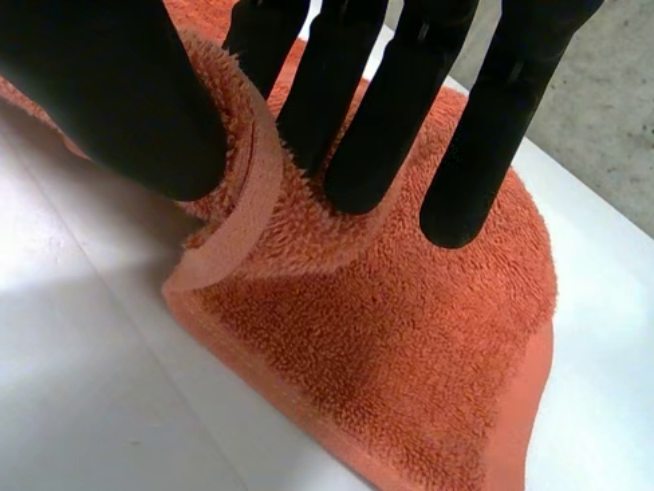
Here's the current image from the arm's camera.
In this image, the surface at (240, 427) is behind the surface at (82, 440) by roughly 2.4 cm.
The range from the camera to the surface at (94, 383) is 13.6 cm.
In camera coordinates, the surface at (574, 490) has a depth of 22.5 cm.
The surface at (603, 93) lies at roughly 54.8 cm from the camera.
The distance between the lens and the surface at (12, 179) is 16.2 cm.
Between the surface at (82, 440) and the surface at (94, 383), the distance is 1.5 cm.
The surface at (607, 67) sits 54.2 cm from the camera.
